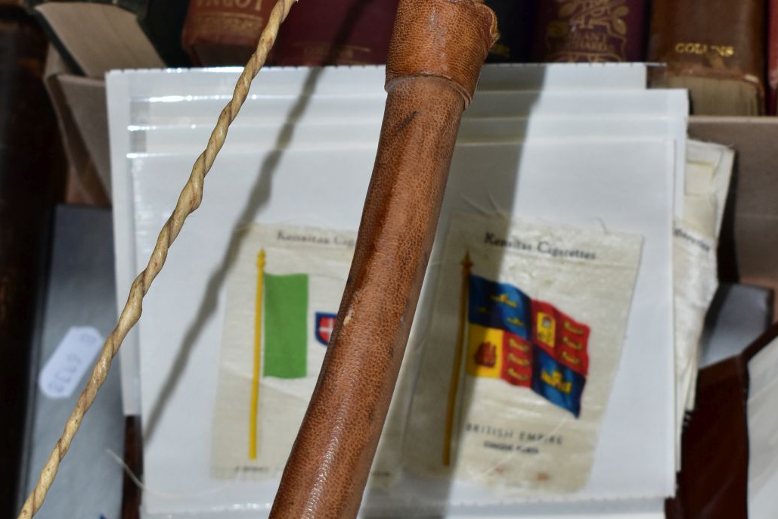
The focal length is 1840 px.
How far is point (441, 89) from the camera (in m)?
0.391
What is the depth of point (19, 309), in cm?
55.2
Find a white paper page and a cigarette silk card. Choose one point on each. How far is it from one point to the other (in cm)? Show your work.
White paper page: pixel (473, 126), depth ~ 52.3 cm
Cigarette silk card: pixel (521, 354), depth ~ 52.4 cm
Offset across the image ~ 6.6 cm
Depth offset = 52.4 - 52.3 = 0.1 cm
Distance = sqrt(offset across the image**2 + depth offset**2) = sqrt(6.6**2 + 0.1**2) = 6.6 cm
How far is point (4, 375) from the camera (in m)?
0.541
